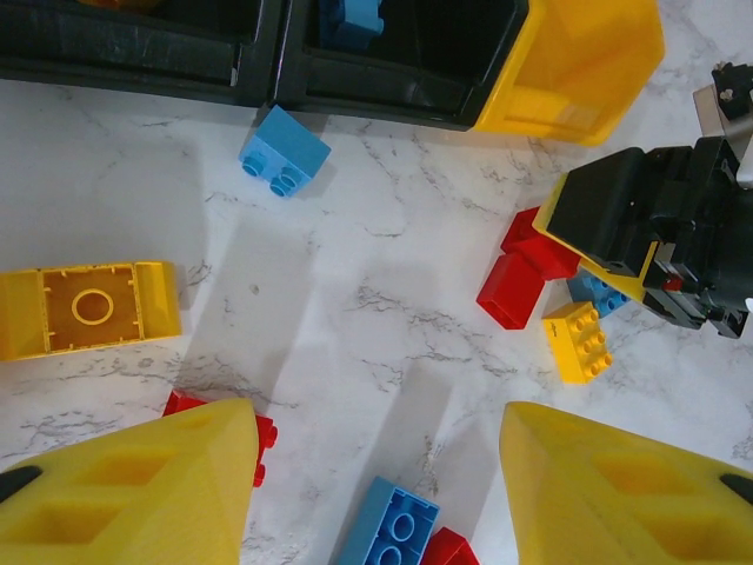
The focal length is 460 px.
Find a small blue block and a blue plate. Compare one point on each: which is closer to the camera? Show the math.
Small blue block: pixel (285, 150), depth ≈ 20.4 cm
Blue plate: pixel (394, 530), depth ≈ 22.5 cm
Compare the depths: 20.4 < 22.5
Closer to the camera: small blue block
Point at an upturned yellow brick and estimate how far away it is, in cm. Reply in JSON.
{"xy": [88, 308], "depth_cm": 17.2}
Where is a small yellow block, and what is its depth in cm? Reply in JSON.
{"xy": [577, 341], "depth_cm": 30.4}
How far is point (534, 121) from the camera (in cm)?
28.3
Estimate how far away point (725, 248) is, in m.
0.199
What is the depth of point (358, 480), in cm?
23.8
